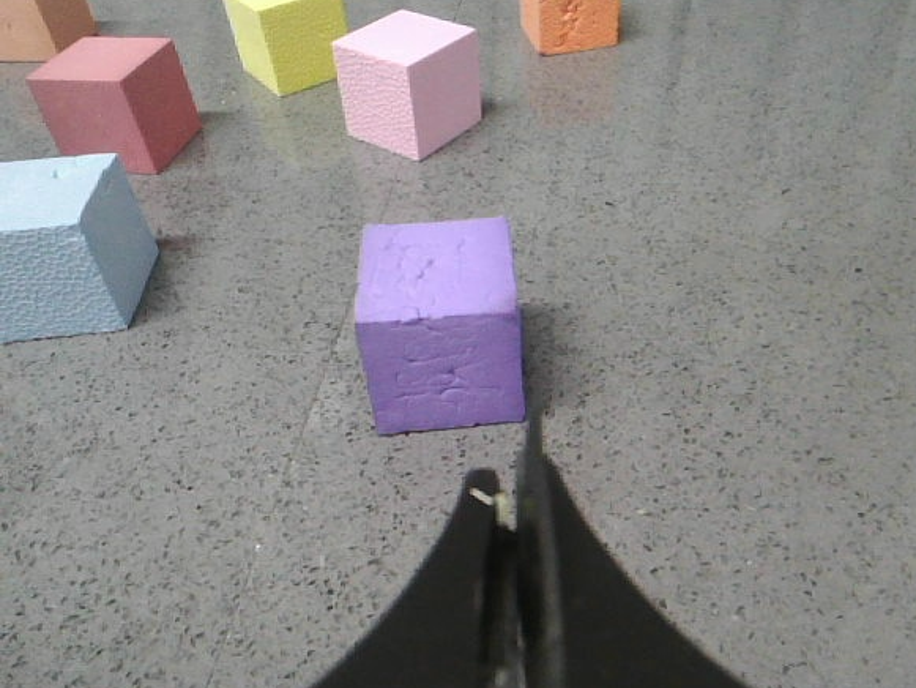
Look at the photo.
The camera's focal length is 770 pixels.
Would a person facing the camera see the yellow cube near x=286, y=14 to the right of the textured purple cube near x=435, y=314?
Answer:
yes
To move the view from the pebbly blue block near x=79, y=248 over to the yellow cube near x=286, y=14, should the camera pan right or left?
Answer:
right
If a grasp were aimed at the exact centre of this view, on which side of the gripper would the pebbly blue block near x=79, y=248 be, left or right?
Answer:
left
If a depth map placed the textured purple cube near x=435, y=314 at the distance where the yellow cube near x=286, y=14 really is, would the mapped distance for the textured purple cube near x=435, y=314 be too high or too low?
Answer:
too high
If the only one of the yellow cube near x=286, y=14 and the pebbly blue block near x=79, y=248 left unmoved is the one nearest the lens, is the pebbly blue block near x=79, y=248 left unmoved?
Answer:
yes
